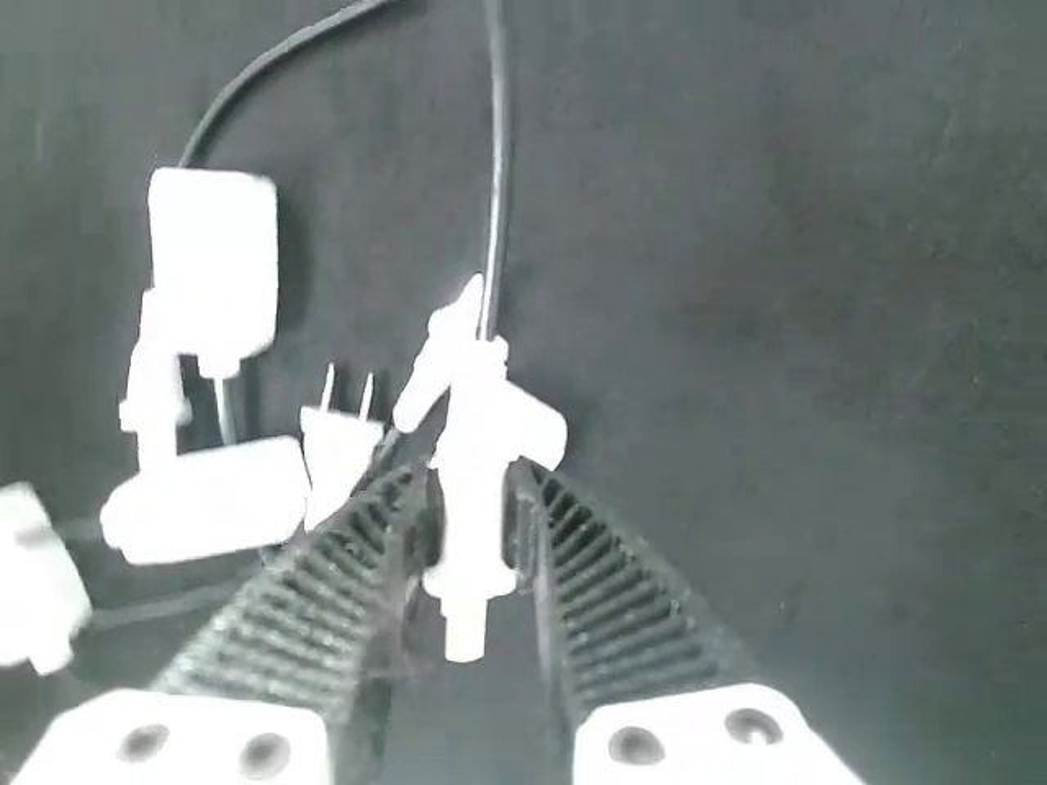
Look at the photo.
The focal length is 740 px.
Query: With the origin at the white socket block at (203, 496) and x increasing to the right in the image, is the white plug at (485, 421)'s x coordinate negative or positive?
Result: positive
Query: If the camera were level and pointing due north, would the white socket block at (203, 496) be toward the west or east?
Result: west
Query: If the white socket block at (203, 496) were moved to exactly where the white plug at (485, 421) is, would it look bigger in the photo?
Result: yes
